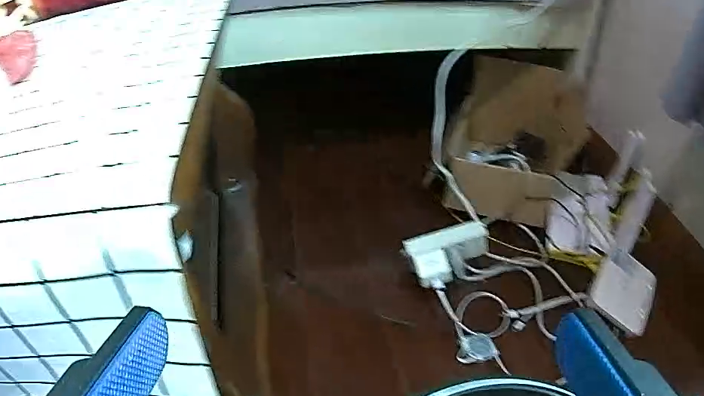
In a left-right flipped copy of this picture, which side would the power strip be on relative to the pink router, left or right? right
If this image were rotated 180 degrees, on which side of the power strip would the pink router be, left or right? left
Suppose the cardboard box at (515,139) and a cup placed at the exact middle of the image trade positions. Which way does the cup travel, right or left? right
